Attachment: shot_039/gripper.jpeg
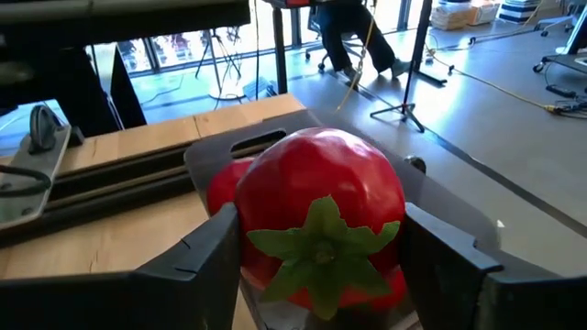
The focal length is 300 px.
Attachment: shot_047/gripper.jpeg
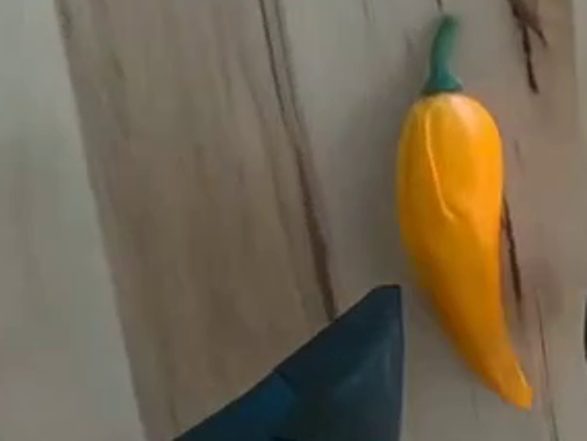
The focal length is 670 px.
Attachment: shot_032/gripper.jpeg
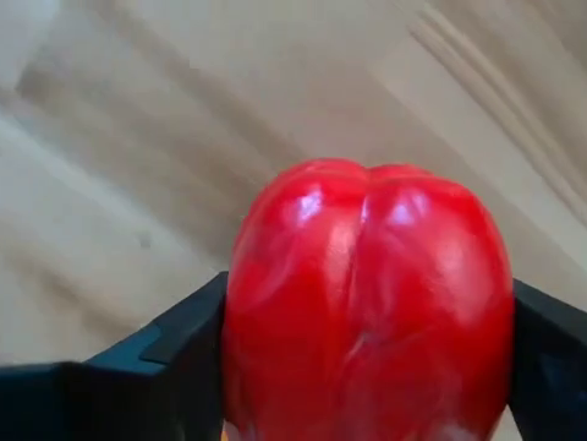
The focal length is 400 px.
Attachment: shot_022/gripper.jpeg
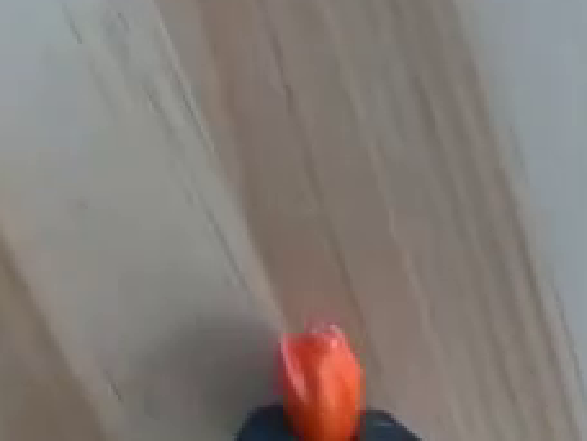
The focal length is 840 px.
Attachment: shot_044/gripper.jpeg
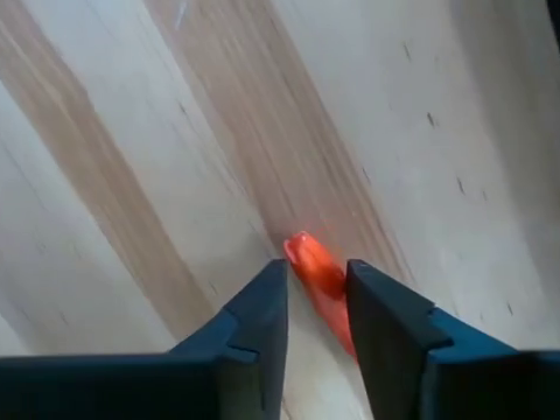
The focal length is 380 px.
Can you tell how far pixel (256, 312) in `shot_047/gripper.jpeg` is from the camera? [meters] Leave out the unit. 0.13
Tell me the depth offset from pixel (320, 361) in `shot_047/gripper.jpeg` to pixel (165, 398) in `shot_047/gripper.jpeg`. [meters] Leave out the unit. 0.06
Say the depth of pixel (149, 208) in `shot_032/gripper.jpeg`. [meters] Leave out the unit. 0.16
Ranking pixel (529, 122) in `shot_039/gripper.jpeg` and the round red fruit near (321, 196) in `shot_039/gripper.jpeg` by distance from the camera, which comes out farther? pixel (529, 122) in `shot_039/gripper.jpeg`
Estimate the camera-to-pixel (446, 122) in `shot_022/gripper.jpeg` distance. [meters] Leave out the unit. 0.10
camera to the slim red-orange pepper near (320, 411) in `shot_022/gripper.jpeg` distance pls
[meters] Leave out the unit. 0.10
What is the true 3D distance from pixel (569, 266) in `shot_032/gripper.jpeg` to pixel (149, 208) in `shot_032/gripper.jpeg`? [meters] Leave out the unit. 0.17
